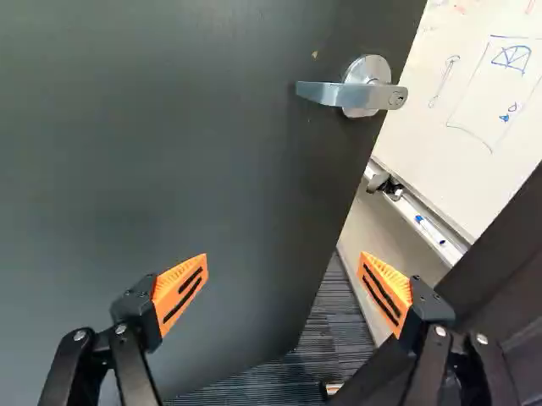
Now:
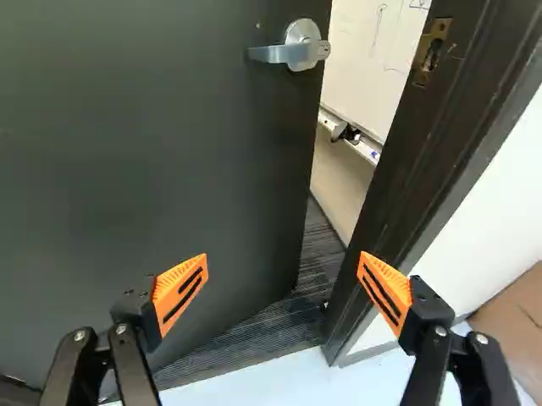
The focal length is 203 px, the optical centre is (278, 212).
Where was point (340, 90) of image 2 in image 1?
[386, 137]
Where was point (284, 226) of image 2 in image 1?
[296, 286]
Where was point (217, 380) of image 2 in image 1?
out of view
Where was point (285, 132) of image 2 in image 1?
[321, 184]
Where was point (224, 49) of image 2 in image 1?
[265, 78]
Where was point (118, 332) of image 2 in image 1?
on the gripper
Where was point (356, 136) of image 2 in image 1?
[398, 191]
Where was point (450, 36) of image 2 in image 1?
out of view
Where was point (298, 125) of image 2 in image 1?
[339, 178]
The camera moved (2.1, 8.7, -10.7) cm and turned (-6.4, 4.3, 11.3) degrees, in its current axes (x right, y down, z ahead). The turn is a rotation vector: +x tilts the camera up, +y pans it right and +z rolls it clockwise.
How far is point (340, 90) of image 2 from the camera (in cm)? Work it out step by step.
Match in image 1: (386, 137)
Lens distortion: small
Without the rotation = (386, 137) rotated by (6.4, -4.3, -11.3) degrees = (353, 94)
Shift in x = 353 − 340 = 13 px
Pixels from centre = 353 − 278 = 75 px
Depth = (focal length × move right − pixels from centre × move ahead) / shift = (203 × 2.1 − 75 × (-10.7)) / 13 = (426.3 − (-802.5)) / 13 = 1228.8 / 13 = 94.5 cm
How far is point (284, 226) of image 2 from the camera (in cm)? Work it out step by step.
Match in image 1: (296, 286)
Lens distortion: small
Without the rotation = (296, 286) rotated by (6.4, -4.3, -11.3) degrees = (292, 258)
Shift in y = 258 − 226 = 32 px
Pixels from centre = 258 − 212 = 46 px
Depth = (focal length × move down − pixels from centre × move ahead) / shift = (203 × 8.7 − 46 × (-10.7)) / 32 = (1766.1 − (-492.2)) / 32 = 2258.3 / 32 = 70.6 cm
